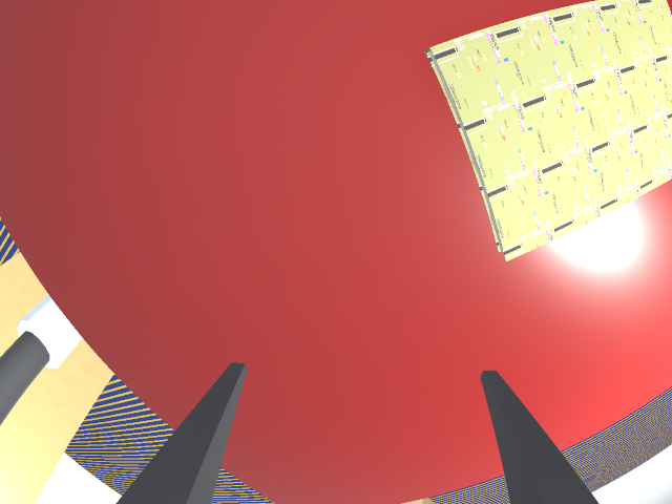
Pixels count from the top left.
pixel (203, 280) z distance from camera (cm): 28.7
3D dist pixel (203, 280) to pixel (484, 70) (cm): 28.0
range to the book at (563, 113) (cm): 18.9
pixel (544, 53) camera distance (cm): 17.2
pixel (188, 297) depth estimate (cm): 29.6
estimated 3D distance, pixel (460, 60) to the book at (563, 113) (cm): 8.7
